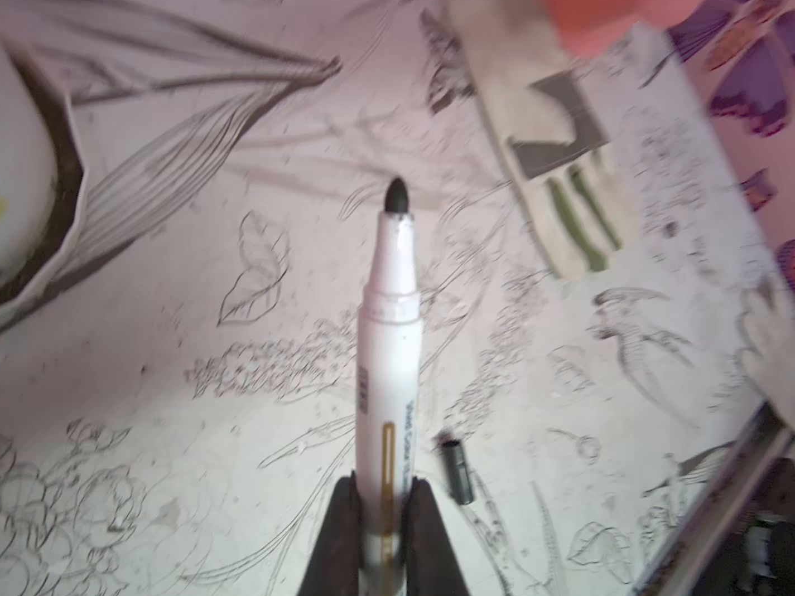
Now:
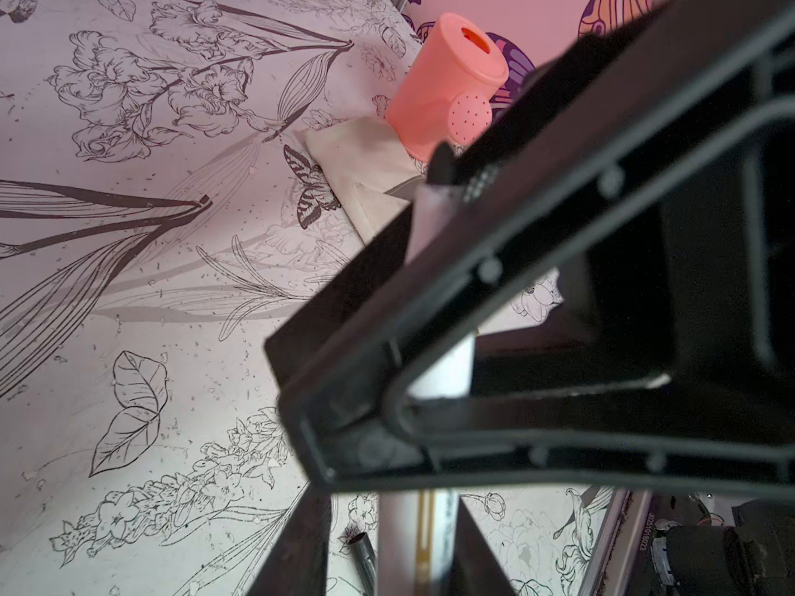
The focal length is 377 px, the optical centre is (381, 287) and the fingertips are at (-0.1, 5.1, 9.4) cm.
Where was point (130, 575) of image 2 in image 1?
[249, 420]
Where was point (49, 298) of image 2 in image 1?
[186, 143]
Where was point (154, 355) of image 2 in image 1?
[278, 222]
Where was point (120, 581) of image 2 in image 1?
[240, 423]
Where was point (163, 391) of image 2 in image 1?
[284, 259]
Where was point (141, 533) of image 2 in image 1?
[260, 387]
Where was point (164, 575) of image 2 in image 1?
[277, 428]
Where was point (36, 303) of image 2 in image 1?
[174, 146]
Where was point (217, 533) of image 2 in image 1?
[324, 404]
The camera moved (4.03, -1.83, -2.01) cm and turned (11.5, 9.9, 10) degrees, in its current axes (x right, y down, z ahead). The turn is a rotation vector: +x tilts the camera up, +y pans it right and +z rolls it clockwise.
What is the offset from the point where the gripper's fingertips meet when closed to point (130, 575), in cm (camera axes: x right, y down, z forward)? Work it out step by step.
Match in image 1: (249, 420)
Lens distortion: small
Corrected for the turn = (249, 420) rotated by (-11.5, -9.9, -10) degrees = (189, 561)
Parallax in x = 189 − 130 = 59 px
Pixels from centre = 189 − 381 = -192 px
Depth = (focal length × move right − pixels from centre × move ahead) / parallax = (377 × 4.03 − (-192) × (-2.01)) / 59 = (1519.31 − 385.92) / 59 = 1133.39 / 59 = 19.2 cm
Right of the camera ≈ -12.7 cm
Down from the camera ≈ 13.8 cm
From the fingertips = (right, down, depth) − fingertips = (-12.7, 13.8, 19.2) − (-0.1, 5.1, 9.4) = (-12.6, 8.7, 9.8) cm
Between the fingers? no
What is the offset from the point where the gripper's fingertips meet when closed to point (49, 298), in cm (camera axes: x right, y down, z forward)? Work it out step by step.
Match in image 1: (186, 143)
Lens distortion: small, but non-square pixels can throw off triangulation
Estimated depth ≈ 22.8 cm
Right of the camera = (x − centre x) × depth / focal length = (49 − 381) × 22.8 / 377 = -20.1 cm
Down from the camera = (y − centre y) × depth / focal length = (298 − 287) × 22.8 / 377 = 0.7 cm
From the fingertips = (right, down, depth) − fingertips = (-20.1, 0.7, 22.8) − (-0.1, 5.1, 9.4) = (-20.0, -4.4, 13.4) cm
Between the fingers? no
